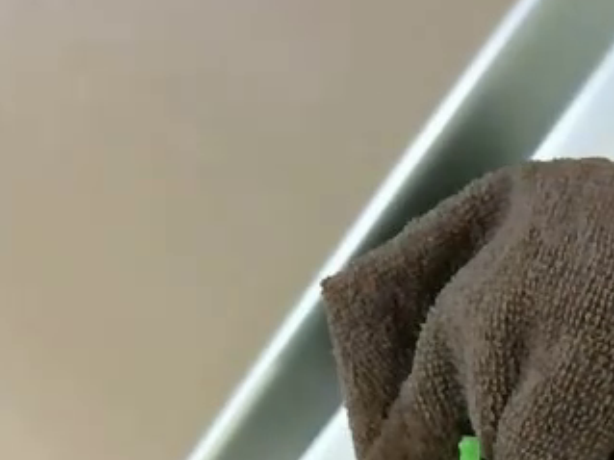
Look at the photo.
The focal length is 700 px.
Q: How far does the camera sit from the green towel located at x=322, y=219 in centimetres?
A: not found
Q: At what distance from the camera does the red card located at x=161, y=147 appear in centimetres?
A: not found
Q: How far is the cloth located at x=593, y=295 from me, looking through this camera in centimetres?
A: 11.7
